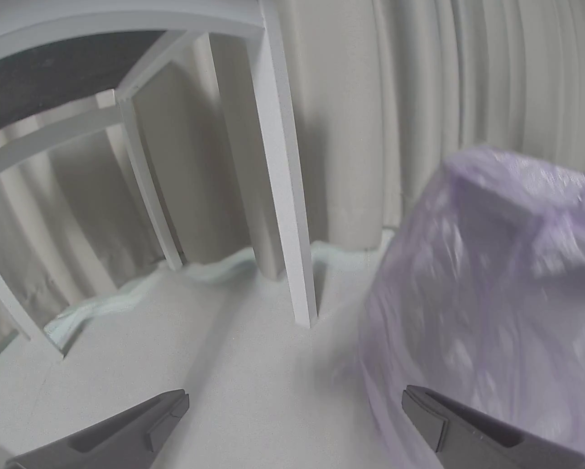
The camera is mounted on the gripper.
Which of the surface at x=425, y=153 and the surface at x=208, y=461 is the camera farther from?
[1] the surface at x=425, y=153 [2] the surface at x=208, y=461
[1] the surface at x=425, y=153
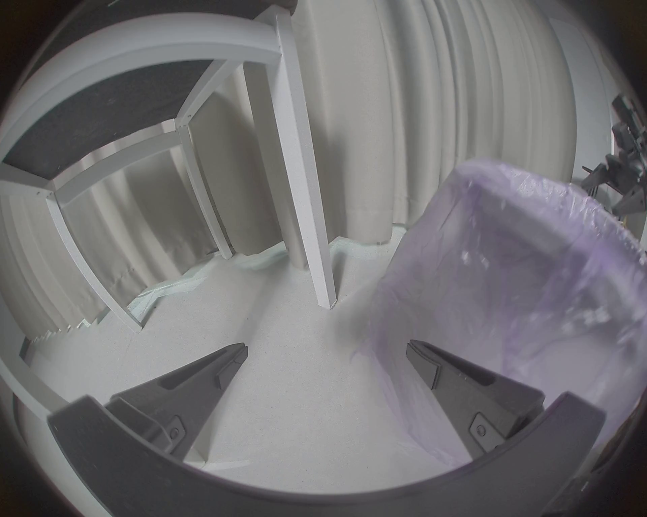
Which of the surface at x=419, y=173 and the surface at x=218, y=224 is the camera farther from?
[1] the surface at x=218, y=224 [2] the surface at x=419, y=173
[1] the surface at x=218, y=224
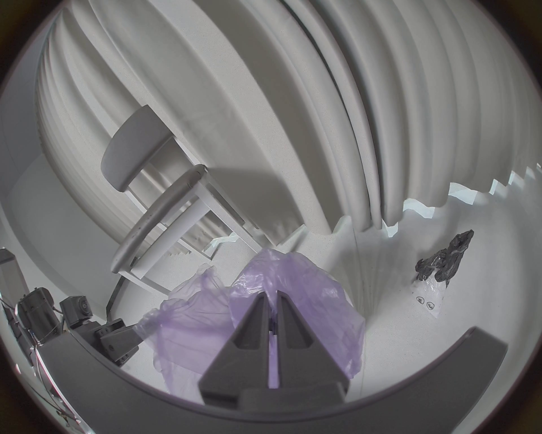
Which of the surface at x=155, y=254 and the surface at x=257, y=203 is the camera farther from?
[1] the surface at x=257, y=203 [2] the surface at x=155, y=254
[1] the surface at x=257, y=203
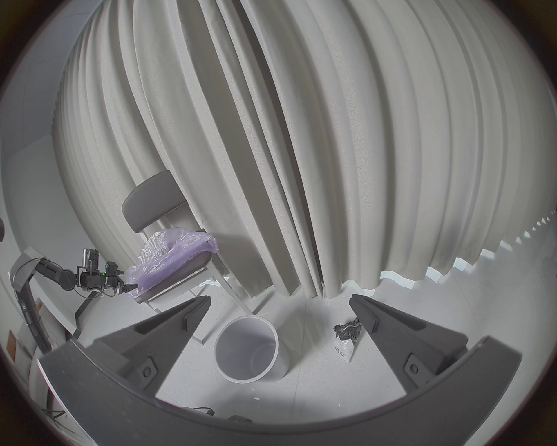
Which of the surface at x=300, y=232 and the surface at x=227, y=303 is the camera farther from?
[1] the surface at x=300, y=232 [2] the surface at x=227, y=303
[2] the surface at x=227, y=303
